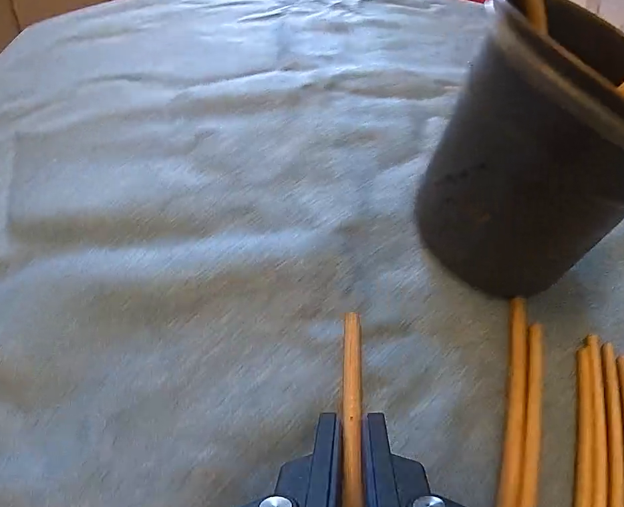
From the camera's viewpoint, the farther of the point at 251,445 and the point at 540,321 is the point at 540,321.
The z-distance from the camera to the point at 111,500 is 10.4 centimetres.
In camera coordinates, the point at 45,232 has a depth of 16.2 centimetres.
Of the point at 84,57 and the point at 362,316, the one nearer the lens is the point at 362,316.
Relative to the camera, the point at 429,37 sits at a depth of 28.6 centimetres.
